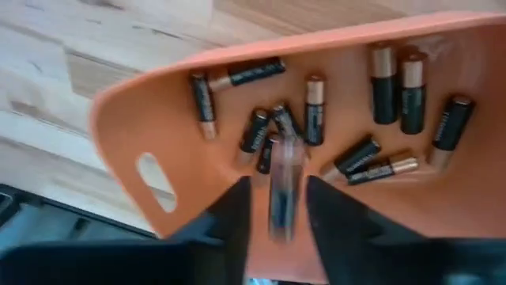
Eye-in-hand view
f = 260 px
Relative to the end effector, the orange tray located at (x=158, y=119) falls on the left.
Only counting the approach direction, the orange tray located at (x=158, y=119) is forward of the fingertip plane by 5.8 cm.
